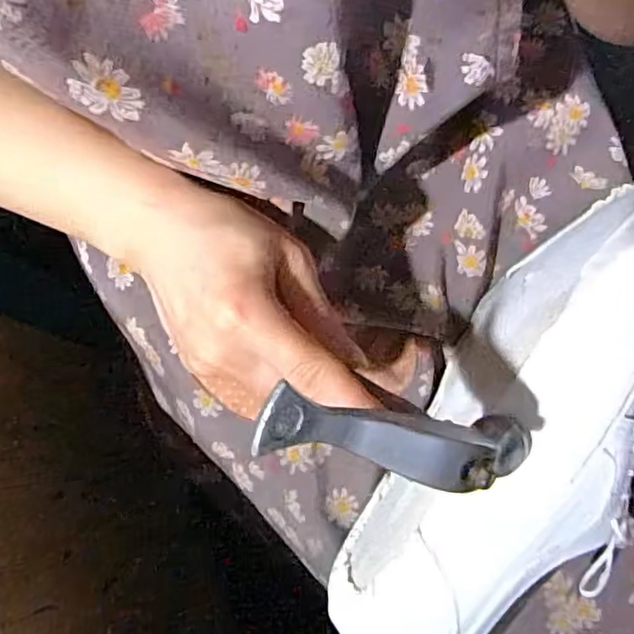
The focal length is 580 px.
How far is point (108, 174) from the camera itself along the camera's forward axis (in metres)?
0.276

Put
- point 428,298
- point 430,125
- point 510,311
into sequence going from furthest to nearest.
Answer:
point 428,298 → point 510,311 → point 430,125

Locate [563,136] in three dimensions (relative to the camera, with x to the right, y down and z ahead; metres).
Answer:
(0.140, -0.102, 0.319)

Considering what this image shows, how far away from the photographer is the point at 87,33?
19.7 cm

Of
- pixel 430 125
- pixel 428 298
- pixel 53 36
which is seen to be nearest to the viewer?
pixel 53 36

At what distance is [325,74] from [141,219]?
107mm

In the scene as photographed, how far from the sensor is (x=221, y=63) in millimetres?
232

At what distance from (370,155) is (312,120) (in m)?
0.050

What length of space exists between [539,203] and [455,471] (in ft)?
0.627

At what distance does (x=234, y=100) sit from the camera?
241 mm

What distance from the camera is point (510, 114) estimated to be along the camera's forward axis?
1.032 feet

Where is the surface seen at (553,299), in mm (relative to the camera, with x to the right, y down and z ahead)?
(112, -8, 266)

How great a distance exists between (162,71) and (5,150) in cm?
11.3

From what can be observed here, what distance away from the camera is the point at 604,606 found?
0.322 m

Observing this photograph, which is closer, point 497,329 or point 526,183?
point 497,329

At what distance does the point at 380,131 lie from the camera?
0.282 m

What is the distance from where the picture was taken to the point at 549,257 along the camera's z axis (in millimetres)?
299

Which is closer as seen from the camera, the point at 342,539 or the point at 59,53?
the point at 59,53

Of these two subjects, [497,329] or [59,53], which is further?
[497,329]

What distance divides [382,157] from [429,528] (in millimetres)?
183

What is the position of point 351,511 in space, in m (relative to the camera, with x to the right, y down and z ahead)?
(0.021, 0.113, 0.339)

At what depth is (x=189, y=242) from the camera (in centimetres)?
25.6

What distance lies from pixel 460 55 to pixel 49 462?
1.469 ft
